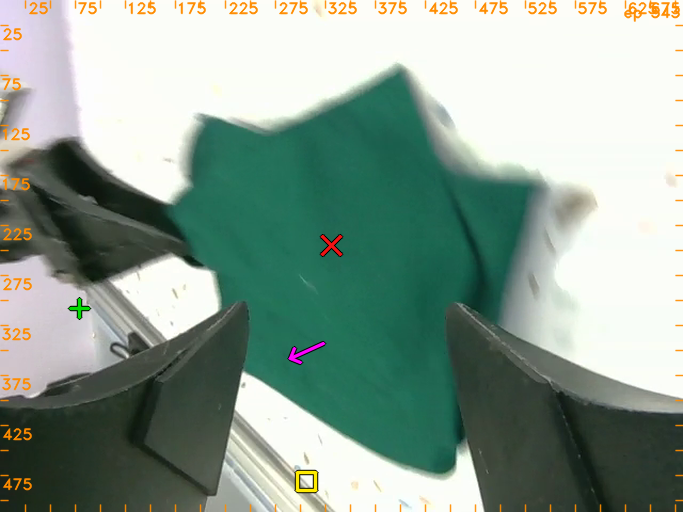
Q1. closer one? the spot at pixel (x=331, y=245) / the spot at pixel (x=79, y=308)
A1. spot at pixel (x=331, y=245)

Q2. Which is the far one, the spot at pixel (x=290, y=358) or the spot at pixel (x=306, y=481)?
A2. spot at pixel (x=306, y=481)

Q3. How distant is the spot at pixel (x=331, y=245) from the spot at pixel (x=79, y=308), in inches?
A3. 29.5

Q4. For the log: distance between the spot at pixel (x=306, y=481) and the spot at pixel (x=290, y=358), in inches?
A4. 8.0

